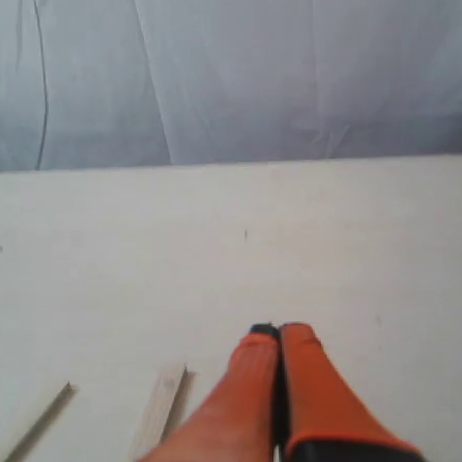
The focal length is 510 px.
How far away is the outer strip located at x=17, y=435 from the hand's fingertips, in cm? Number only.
29.6
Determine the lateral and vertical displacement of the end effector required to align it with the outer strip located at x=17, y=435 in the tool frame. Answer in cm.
left by 17.1 and down by 17.4
